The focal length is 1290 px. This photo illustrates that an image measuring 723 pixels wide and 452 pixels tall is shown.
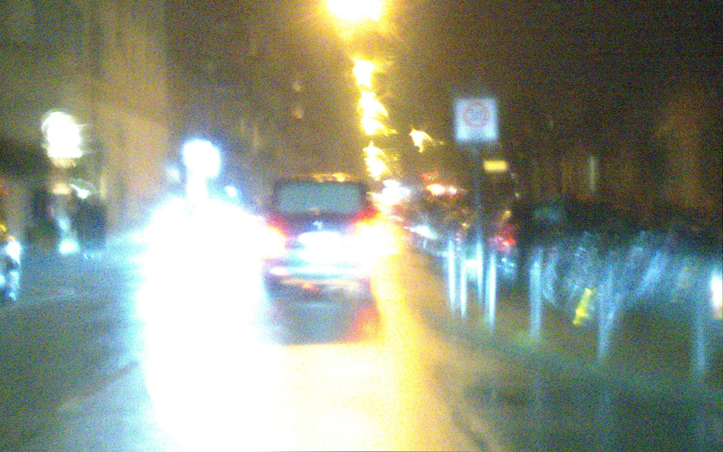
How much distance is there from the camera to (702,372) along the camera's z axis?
1073 centimetres

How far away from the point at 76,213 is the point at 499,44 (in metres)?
19.3

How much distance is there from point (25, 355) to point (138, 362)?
46.3 inches

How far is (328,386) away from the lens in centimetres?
1064

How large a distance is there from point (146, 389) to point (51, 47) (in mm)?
24874

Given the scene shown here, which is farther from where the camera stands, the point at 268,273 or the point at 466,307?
the point at 268,273

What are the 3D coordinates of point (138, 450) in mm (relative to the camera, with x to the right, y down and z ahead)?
(-1350, 1394, 7897)

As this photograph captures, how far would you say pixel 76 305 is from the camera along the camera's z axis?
19.0 metres

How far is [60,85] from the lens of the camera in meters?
33.9

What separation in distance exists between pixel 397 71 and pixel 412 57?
0.29 meters

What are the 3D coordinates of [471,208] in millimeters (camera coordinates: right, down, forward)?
(1613, -193, 18573)

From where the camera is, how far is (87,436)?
8.29 meters

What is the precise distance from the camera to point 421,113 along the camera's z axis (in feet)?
61.1

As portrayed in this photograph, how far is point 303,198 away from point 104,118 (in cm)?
2275

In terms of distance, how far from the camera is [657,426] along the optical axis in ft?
29.4

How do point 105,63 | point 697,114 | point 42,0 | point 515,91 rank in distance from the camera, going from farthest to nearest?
point 105,63 → point 42,0 → point 697,114 → point 515,91

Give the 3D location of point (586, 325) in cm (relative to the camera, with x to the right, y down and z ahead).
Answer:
(259, 117, 1469)

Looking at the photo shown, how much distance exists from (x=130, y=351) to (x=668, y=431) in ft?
19.8

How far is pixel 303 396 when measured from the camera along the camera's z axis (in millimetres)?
10250

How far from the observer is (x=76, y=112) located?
34.4 metres

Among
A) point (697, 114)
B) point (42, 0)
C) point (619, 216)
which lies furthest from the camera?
point (42, 0)

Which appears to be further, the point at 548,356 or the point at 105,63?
the point at 105,63

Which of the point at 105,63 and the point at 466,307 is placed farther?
the point at 105,63
